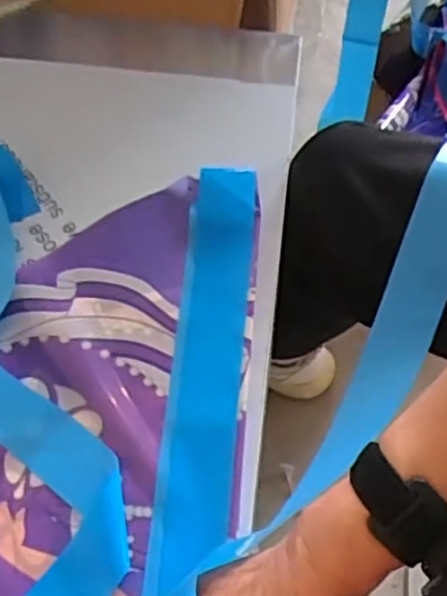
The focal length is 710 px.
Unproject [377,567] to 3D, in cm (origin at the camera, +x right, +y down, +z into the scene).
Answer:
(7.2, 12.6, 31.6)

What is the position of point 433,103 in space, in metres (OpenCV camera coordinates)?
(0.264, -0.239, 0.881)

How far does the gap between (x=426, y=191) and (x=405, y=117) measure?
448mm

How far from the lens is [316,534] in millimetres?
331

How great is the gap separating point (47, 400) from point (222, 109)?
0.916 feet

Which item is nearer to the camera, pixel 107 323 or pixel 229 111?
pixel 107 323

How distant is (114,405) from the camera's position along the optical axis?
0.45 m

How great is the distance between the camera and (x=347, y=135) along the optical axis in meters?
0.49

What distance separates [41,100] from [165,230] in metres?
0.17

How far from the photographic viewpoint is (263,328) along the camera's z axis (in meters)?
0.46

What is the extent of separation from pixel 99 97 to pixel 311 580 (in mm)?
420

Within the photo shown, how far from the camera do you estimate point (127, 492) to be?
42.3 centimetres

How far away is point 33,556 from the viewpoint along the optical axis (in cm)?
40.8

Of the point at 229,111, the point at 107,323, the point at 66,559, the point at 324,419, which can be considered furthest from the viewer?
the point at 324,419

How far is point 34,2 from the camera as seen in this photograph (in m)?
0.59

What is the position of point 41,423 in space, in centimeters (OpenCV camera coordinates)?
(-11.0, 7.8, 44.1)

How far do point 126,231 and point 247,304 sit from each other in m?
0.10

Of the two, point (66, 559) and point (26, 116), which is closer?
point (66, 559)

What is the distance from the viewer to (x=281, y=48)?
589 millimetres

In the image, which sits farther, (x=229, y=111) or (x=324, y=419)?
(x=324, y=419)

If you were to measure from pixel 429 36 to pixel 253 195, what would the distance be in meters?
0.60

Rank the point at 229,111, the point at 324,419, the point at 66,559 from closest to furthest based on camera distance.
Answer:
the point at 66,559 → the point at 229,111 → the point at 324,419

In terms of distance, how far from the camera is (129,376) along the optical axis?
1.490ft
